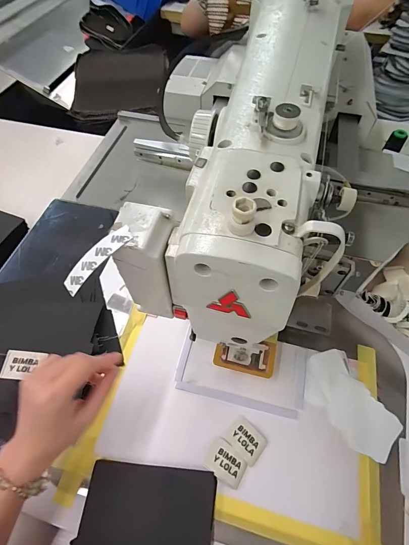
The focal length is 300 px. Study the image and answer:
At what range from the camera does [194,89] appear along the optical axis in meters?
0.719

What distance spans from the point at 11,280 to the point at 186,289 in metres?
0.410

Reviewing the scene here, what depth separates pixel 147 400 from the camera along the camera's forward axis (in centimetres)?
40.2

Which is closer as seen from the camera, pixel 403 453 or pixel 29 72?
pixel 403 453

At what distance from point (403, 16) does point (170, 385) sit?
1630 millimetres

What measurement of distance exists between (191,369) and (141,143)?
0.445 m

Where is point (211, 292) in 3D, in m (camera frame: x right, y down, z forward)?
(0.006, 0.016, 0.248)

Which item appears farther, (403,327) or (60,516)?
(403,327)

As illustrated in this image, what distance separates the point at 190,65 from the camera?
791mm

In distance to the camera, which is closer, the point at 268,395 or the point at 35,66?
the point at 268,395

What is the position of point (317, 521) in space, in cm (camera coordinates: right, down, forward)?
(12.7, 27.9, 33.9)

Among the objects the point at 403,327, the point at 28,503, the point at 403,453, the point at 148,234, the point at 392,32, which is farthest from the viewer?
the point at 392,32

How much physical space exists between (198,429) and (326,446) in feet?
0.527

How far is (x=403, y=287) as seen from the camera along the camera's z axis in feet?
1.529

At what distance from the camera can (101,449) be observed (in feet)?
1.223

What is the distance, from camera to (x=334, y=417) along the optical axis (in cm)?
39.0

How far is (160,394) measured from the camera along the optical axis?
1.335 ft

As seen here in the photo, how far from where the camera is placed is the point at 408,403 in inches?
15.77

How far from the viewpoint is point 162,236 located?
0.246 metres

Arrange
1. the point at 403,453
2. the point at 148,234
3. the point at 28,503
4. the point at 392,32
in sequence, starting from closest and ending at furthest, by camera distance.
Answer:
the point at 148,234
the point at 28,503
the point at 403,453
the point at 392,32

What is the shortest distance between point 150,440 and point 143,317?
168 millimetres

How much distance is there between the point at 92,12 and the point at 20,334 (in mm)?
1710

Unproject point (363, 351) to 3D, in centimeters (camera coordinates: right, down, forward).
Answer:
(22.7, 11.4, 43.4)
